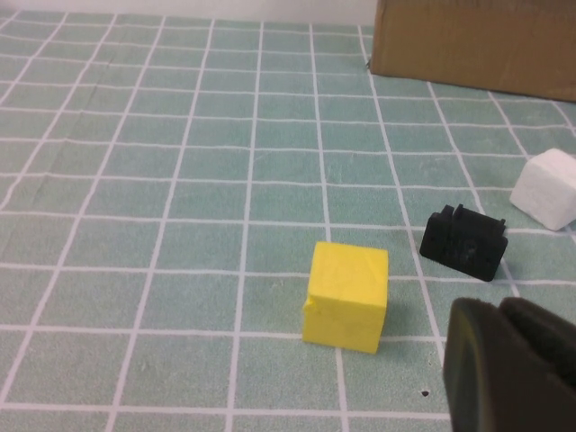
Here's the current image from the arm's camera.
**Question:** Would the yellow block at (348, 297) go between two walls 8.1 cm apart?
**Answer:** yes

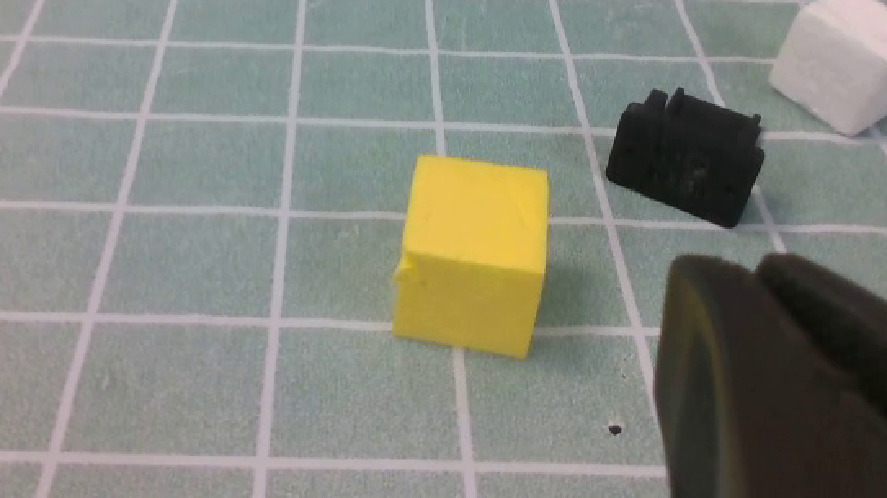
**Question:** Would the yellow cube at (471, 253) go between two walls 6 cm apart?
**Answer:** yes

